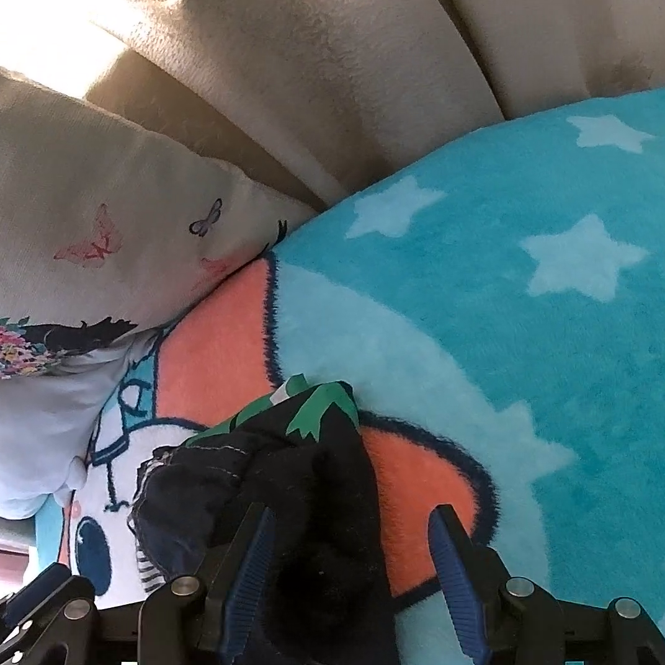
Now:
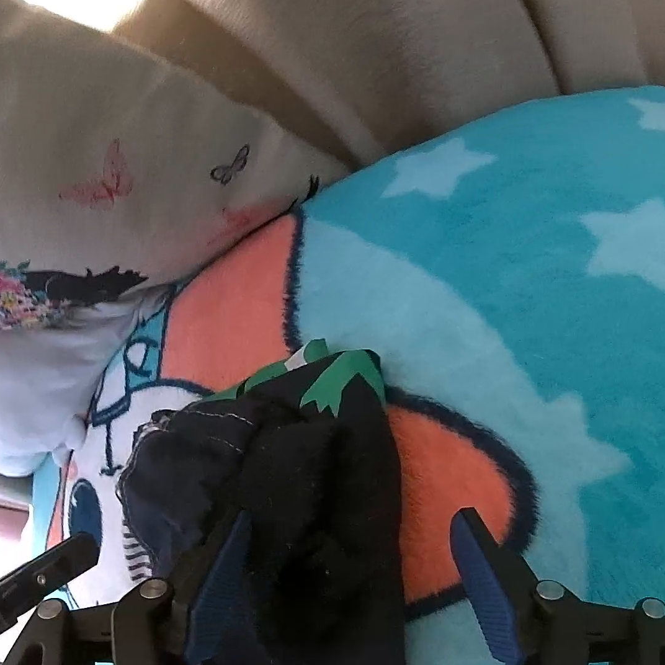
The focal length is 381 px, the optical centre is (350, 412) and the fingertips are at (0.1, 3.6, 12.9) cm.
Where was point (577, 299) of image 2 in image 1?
[523, 318]
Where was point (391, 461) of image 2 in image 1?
[368, 475]
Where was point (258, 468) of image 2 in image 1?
[255, 489]
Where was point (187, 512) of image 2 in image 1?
[195, 533]
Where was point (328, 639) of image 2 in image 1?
[331, 633]
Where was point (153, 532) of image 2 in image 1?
[165, 554]
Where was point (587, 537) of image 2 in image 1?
[545, 525]
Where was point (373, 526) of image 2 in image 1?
[358, 532]
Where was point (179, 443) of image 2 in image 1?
[184, 473]
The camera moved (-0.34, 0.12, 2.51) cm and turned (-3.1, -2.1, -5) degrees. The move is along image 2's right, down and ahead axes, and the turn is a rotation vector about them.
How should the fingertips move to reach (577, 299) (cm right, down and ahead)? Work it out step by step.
Match in image 1: (523, 318)
Lens distortion: too large to triangulate
Estimated depth: about 12.9 cm
Right of the camera: about 9.2 cm
Down from the camera: about -4.5 cm
From the fingertips = (right, down, depth) - fingertips = (9.2, -4.5, 12.9) - (0.1, 3.6, 12.9) = (9.1, -8.1, 0.0) cm
Between the fingers? no
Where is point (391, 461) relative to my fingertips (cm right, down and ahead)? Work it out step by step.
Match in image 1: (368, 475)
Lens distortion: small
Corrected for the turn = (368, 475) rotated by (3.1, 2.1, 5) degrees = (377, 456)
Disparity in x = 377 - 391 = -14 px
Pixels from centre = 377 - 350 = 27 px
Depth = (focal length * move right - pixels from centre * move ahead) / disparity = (381 * (-0.34) - 27 * 2.51) / (-14) = (-129.54 - 67.77) / (-14) = -197.31 / (-14) = 14.1 cm
Right of the camera = (x - centre x) * depth / focal length = (391 - 350) * 14.1 / 381 = 1.5 cm
Down from the camera = (y - centre y) * depth / focal length = (461 - 412) * 14.1 / 381 = 1.8 cm
From the fingertips = (right, down, depth) - fingertips = (1.5, 1.8, 14.1) - (0.1, 3.6, 12.9) = (1.4, -1.8, 1.2) cm
Between the fingers? no
